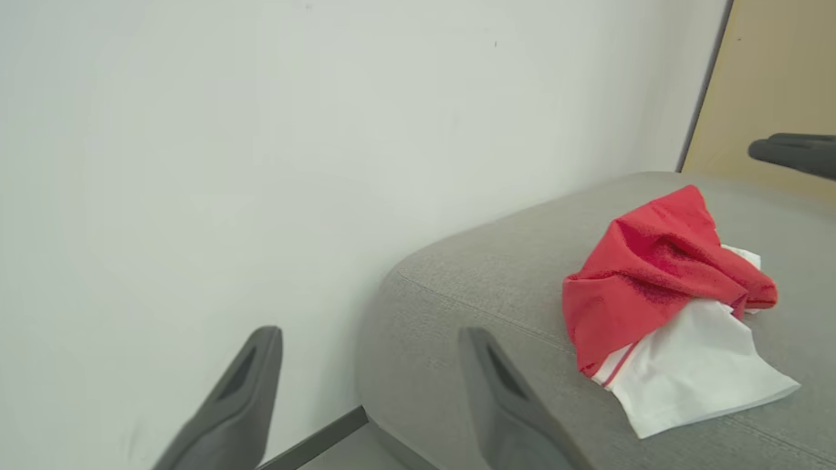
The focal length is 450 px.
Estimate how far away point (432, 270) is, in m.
0.54
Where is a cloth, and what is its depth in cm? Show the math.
Location: (664, 287)
Edge pixels: (638, 208), (706, 418)
Size in pixels = sqrt((706 - 638)**2 + (418 - 208)**2) = 221 px
Actual size ~ 18.4 cm
Distance from the camera = focal length * actual size / size in pixels = 450 * 18.4 / 221 = 37.5 cm
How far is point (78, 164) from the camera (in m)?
0.34
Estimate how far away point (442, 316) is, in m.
0.50
